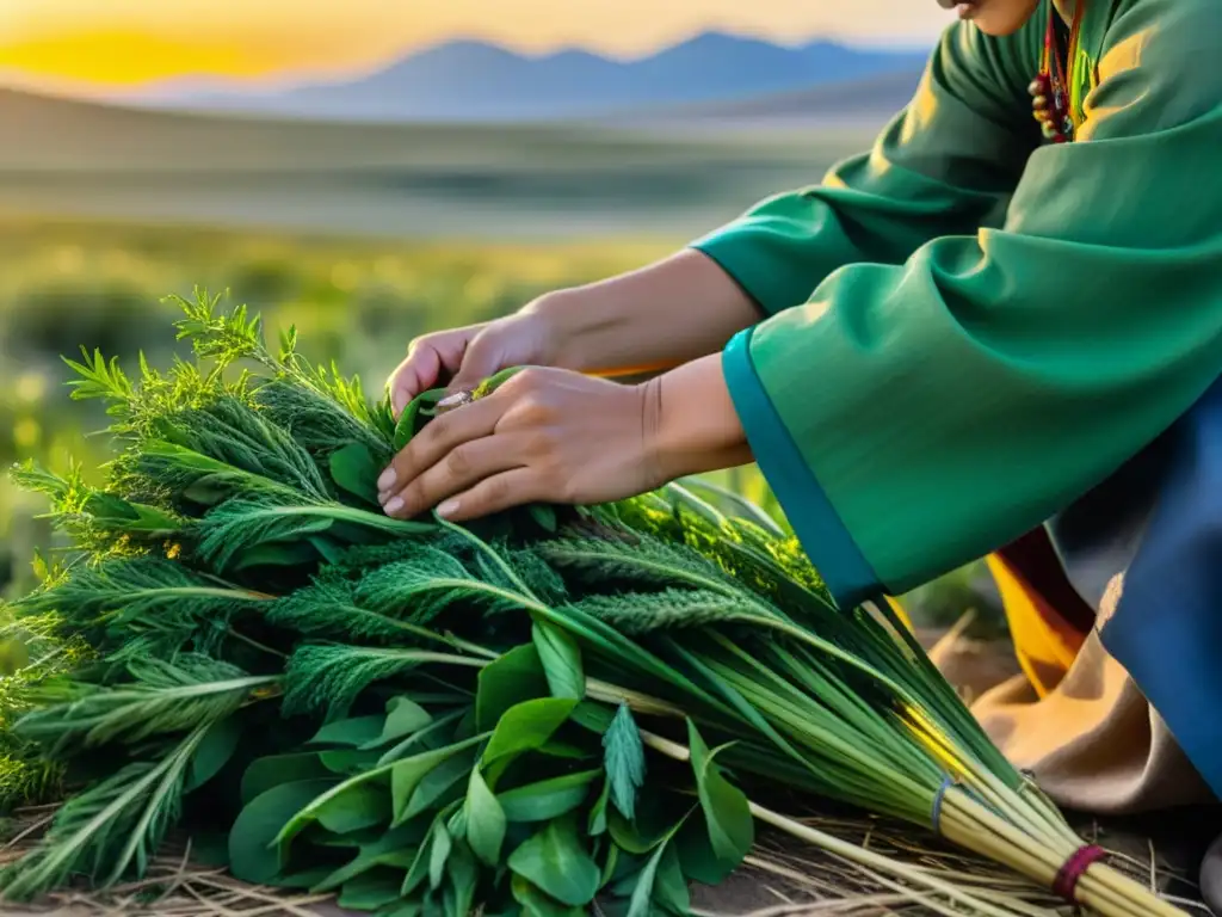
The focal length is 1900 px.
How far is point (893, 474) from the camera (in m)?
1.120
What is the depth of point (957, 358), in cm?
109.6
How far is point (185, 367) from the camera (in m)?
1.211
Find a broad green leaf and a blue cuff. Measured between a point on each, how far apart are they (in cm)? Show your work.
Broad green leaf: pixel (721, 805), depth ~ 106.5 cm
Blue cuff: pixel (797, 481), depth ~ 112.9 cm
Offset across the image ~ 18.6 cm
Depth offset = 112.9 - 106.5 = 6.4 cm
Straight-line distance = sqrt(offset across the image**2 + depth offset**2) = sqrt(18.6**2 + 6.4**2) = 19.7 cm
